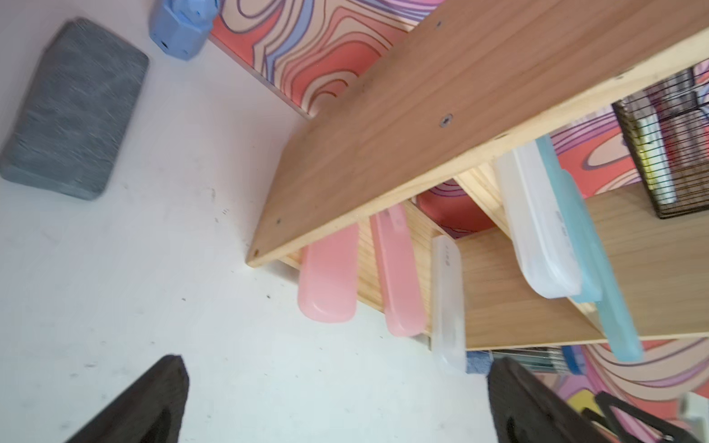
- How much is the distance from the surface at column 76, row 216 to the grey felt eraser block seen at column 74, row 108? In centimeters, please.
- 8.9 centimeters
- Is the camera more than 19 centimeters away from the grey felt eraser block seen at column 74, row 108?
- yes
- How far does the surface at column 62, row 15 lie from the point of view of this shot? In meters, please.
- 0.292 meters
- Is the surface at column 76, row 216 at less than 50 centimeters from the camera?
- yes
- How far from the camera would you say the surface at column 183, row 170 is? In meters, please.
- 0.340 meters
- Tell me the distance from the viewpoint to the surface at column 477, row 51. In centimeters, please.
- 21.3 centimeters
